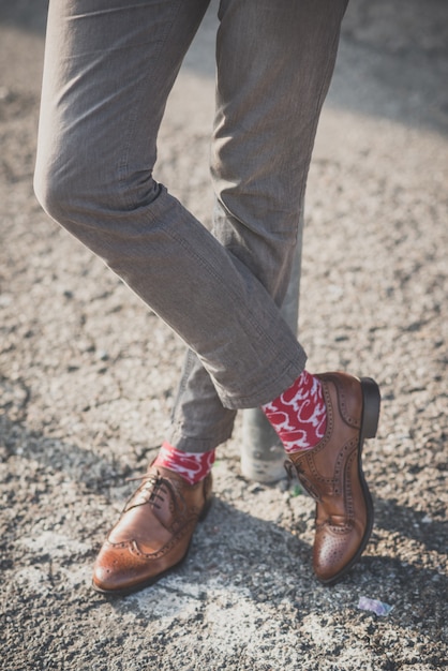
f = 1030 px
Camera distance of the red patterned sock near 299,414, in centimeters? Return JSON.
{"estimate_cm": 123.7}

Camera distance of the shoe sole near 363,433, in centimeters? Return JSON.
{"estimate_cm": 129.1}

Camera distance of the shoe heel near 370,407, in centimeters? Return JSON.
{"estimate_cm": 128.6}

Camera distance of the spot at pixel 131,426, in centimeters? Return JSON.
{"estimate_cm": 152.6}

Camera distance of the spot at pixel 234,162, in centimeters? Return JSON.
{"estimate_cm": 116.0}

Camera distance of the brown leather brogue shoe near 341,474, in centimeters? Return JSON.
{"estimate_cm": 127.7}

